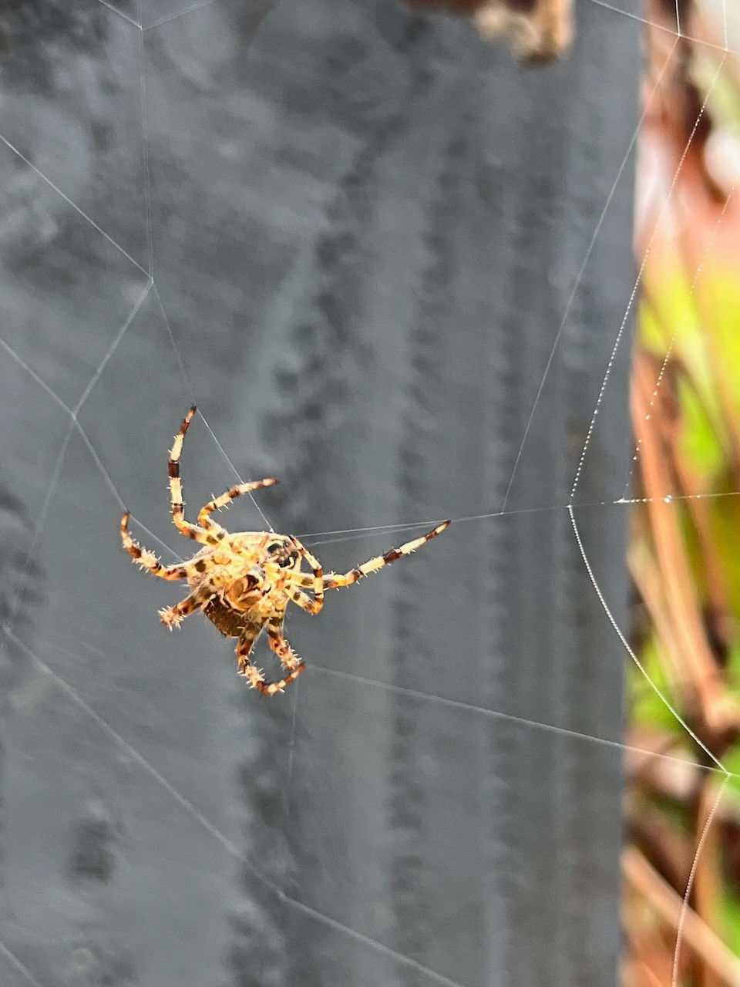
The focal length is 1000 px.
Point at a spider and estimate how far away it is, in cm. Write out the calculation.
Position in the image: (247, 574)
Edges: (123, 515), (319, 610)
Apparent size = √((319 − 123)² + (610 − 515)²) = 218 px
Actual size ≈ 1.8 cm
Depth = focal length × actual size ÷ apparent size = 1000 × 1.8 ÷ 218 = 8.3 cm
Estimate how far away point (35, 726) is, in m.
0.09
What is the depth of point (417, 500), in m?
0.09
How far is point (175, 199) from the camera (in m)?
0.08
